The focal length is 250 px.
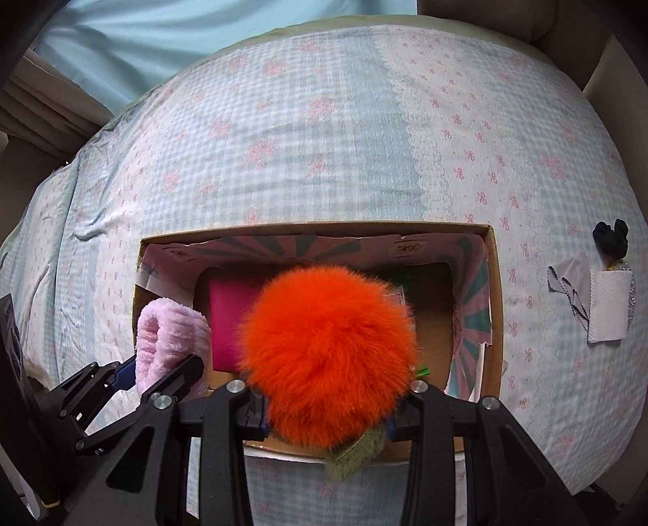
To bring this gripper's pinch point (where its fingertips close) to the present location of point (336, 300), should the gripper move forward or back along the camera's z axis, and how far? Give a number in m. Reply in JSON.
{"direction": "back", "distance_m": 0.044}

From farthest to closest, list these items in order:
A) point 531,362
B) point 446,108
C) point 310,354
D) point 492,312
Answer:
point 446,108, point 531,362, point 492,312, point 310,354

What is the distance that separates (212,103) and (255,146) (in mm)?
186

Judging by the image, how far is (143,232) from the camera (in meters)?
0.33

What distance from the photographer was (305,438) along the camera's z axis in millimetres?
69

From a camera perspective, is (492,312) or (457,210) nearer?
(492,312)

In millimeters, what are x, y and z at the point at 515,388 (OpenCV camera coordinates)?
(217, 127, 200)

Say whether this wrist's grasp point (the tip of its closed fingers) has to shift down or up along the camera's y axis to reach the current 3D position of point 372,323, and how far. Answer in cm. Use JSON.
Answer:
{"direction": "up", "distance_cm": 2.1}

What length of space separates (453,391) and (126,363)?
27.5cm

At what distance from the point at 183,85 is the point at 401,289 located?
2.101 feet

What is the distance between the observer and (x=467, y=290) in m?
0.19

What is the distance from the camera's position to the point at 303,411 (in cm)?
7.0

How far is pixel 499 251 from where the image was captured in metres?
0.23

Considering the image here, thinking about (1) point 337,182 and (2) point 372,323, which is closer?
(2) point 372,323

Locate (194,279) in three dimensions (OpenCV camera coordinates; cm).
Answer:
(-16.0, 0.3, 27.3)

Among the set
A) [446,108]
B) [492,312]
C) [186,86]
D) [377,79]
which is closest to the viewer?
[492,312]

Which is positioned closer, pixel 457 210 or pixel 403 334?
pixel 403 334

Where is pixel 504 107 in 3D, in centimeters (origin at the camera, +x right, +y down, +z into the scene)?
(27.8, -26.4, 24.1)

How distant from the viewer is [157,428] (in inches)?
2.01

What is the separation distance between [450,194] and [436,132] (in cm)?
9.3

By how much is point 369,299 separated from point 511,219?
262 mm

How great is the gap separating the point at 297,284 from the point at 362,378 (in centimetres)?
4.1

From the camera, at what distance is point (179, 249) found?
21.8cm

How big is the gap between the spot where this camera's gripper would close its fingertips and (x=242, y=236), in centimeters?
11.4

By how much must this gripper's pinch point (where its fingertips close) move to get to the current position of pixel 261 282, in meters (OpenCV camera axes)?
(-0.065, -0.032, 0.112)

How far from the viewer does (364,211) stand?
26.5 cm

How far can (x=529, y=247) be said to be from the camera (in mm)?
220
